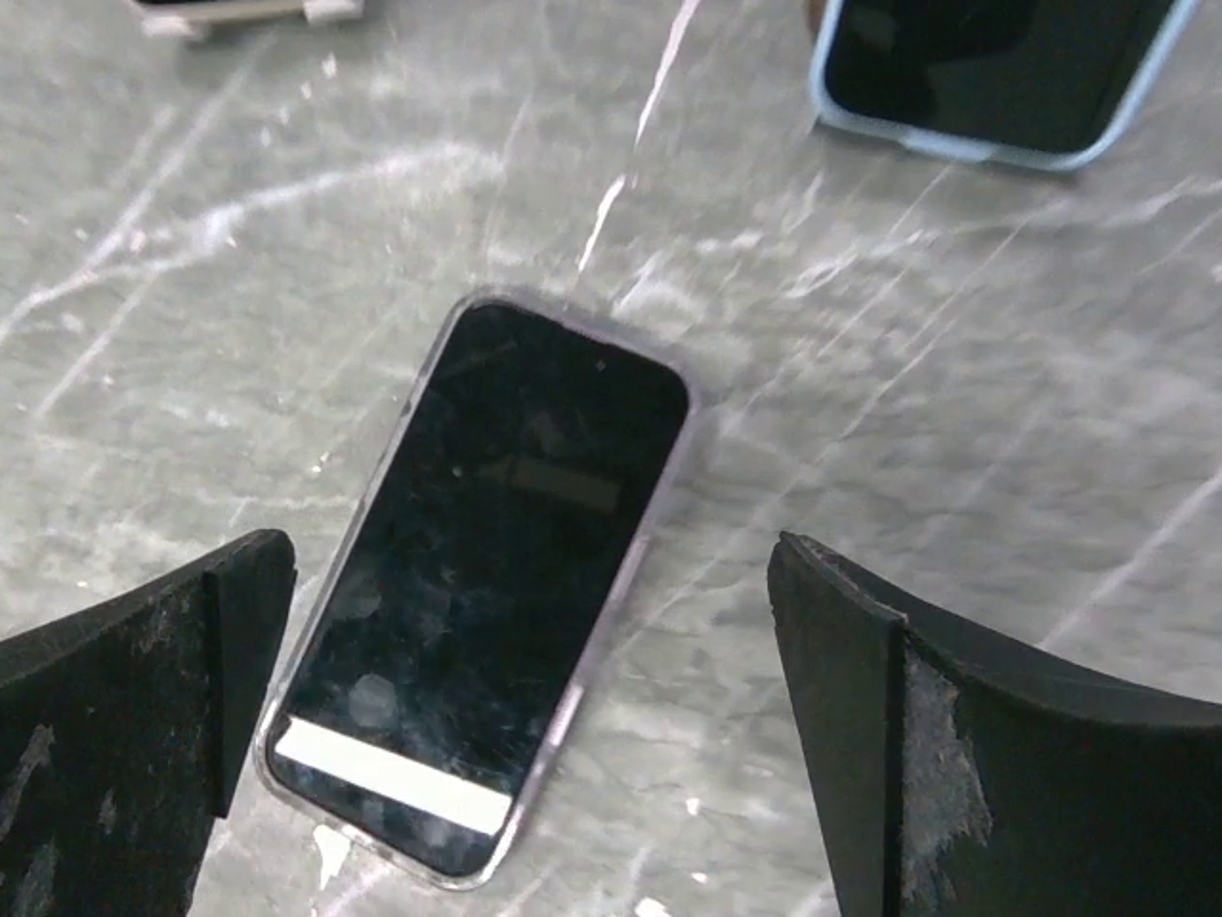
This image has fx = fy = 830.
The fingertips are 3.2 inches off the work surface.
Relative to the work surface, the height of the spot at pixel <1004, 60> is 1.3 inches.
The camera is 9.0 inches above the work surface.
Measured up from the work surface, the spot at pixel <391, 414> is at 0.0 inches.
